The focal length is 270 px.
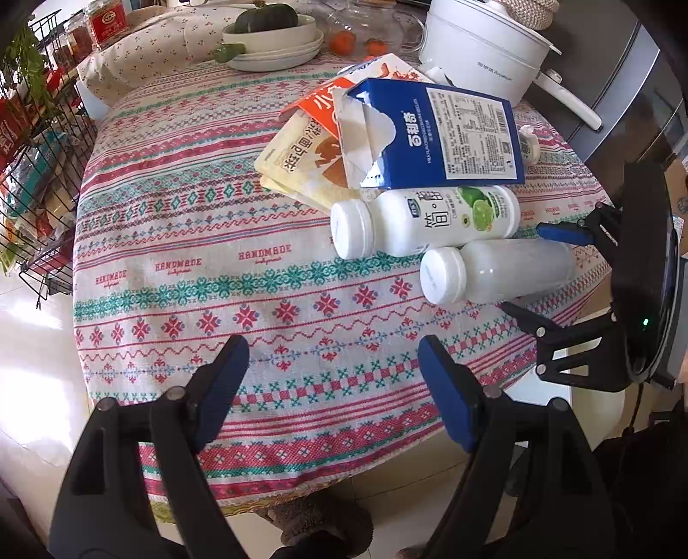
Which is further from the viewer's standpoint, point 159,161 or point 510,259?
point 159,161

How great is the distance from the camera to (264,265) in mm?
188

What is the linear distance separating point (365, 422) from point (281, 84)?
394 mm

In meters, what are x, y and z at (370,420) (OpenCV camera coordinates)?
(0.025, 0.097, 0.150)

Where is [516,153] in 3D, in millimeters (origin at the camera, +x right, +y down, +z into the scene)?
(174, -111, 186)

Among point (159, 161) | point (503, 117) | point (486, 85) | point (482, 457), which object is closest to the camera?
point (482, 457)

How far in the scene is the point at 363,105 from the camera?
0.164m

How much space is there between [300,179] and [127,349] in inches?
7.41

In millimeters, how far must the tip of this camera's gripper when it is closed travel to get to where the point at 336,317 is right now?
47

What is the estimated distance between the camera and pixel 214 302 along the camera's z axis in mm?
170

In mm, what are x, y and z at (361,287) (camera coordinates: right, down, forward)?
(20, 11, 188)

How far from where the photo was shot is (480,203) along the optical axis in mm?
170

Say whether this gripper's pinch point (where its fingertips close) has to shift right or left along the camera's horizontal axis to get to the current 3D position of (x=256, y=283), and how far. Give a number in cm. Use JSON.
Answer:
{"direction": "left", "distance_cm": 5.4}

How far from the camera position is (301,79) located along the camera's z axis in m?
0.301

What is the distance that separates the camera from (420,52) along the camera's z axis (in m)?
0.333

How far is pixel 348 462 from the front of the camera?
0.472 ft

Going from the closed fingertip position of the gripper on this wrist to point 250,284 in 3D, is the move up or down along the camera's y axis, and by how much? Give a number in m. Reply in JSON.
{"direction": "up", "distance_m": 0.025}

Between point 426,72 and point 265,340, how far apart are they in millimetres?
286

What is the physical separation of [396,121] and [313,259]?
0.117 meters

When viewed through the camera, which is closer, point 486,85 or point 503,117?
point 503,117

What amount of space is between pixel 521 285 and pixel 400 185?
4.76 inches

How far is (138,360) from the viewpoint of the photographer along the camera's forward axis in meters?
0.143

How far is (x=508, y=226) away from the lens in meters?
0.181

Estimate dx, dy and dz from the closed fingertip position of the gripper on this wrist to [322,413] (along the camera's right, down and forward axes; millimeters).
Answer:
(-6, 55, 19)

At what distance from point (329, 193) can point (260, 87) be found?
0.234m

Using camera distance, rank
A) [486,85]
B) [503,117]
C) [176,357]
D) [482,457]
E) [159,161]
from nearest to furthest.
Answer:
[482,457], [176,357], [503,117], [159,161], [486,85]

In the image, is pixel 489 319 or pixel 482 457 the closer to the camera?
pixel 482 457
